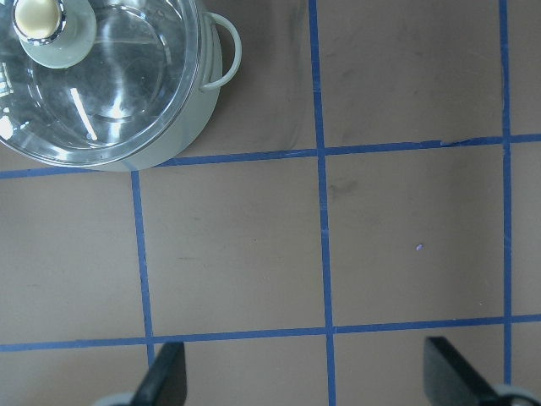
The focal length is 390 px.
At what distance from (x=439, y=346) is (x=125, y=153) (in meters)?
0.323

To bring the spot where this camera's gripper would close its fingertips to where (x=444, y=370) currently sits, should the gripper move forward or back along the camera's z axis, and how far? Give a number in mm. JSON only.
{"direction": "back", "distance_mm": 32}

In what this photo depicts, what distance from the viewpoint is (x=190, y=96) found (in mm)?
372

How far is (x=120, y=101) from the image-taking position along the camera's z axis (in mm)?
441

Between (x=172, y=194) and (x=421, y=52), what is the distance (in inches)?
14.34

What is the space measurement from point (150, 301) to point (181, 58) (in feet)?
1.032

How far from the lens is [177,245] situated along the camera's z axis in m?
0.518

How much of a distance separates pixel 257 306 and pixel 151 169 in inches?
9.00

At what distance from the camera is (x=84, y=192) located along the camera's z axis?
51.3 cm

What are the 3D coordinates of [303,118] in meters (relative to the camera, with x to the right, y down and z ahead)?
(0.036, -0.104, 0.498)

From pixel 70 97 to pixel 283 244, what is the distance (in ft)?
0.995

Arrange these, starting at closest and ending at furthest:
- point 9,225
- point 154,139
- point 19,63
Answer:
point 154,139 < point 19,63 < point 9,225

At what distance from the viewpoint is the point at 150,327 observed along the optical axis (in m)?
0.530

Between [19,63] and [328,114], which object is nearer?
[19,63]

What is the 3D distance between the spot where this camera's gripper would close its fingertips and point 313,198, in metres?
0.356

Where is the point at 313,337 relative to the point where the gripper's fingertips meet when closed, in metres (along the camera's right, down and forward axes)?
(0.040, 0.125, 0.367)

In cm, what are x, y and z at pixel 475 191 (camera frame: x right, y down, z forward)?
(25.8, -1.1, 50.3)

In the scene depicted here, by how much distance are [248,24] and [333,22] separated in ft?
0.348

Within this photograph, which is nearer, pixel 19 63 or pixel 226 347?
pixel 19 63

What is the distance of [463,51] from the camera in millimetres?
485

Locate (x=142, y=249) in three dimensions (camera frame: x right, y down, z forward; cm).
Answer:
(-17.7, 6.5, 51.9)

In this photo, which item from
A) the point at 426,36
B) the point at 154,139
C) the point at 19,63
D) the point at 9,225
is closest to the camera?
the point at 154,139

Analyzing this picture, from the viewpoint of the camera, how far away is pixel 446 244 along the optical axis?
20.10 inches

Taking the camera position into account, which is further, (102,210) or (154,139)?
(102,210)

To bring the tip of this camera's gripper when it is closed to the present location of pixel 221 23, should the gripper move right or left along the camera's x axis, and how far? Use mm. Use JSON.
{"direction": "left", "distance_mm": 63}

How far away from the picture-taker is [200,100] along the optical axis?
0.403 meters

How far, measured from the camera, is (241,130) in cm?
50.1
